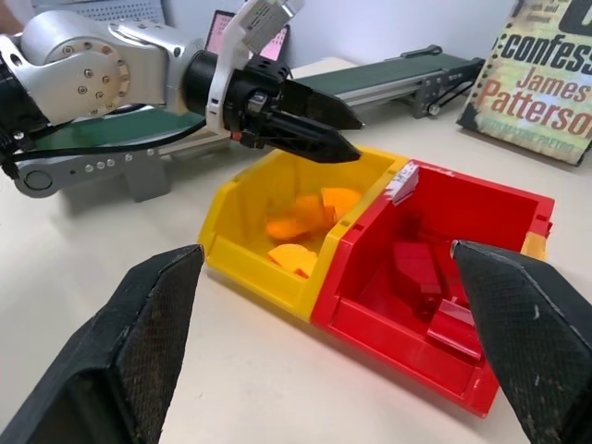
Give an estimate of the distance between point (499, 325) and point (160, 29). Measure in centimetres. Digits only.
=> 30.5
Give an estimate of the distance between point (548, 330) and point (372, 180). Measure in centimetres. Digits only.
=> 31.0
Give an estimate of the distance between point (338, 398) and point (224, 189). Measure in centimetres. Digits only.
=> 18.8
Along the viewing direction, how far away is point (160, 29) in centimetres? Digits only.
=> 28.2
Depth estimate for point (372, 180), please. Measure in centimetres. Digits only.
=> 36.7
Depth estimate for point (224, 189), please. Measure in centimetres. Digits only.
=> 31.8
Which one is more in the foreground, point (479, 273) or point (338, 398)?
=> point (479, 273)
